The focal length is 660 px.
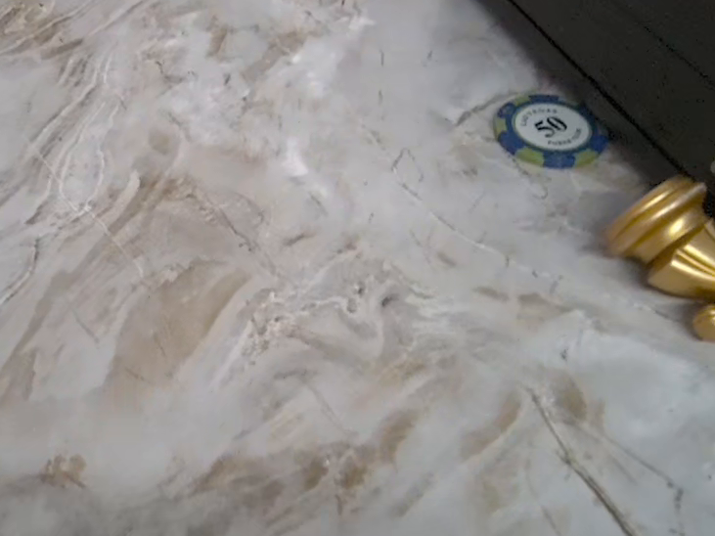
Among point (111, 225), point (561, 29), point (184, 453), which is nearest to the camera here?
point (184, 453)

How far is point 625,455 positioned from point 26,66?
0.970ft

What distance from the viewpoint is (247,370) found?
0.212m

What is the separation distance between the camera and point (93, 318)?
21.6 centimetres

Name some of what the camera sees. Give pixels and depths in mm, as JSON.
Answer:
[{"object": "blue poker chip", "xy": [551, 131], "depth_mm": 303}]

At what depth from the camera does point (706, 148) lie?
24.1 centimetres

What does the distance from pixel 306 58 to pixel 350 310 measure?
147 mm

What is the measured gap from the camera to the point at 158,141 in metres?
0.280

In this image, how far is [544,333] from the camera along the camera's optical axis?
0.778 feet

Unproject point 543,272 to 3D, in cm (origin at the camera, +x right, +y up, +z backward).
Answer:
(5.8, -0.2, -25.5)

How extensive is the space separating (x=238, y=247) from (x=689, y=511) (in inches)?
5.93

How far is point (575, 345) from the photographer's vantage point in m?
0.235

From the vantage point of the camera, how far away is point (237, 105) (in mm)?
301

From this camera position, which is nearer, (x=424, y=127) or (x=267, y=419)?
(x=267, y=419)

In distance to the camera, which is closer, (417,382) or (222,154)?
(417,382)

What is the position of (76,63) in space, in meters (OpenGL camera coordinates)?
(-0.142, 0.098, -0.313)

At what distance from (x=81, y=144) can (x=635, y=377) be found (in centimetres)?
22.1

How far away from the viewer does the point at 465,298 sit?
243 mm
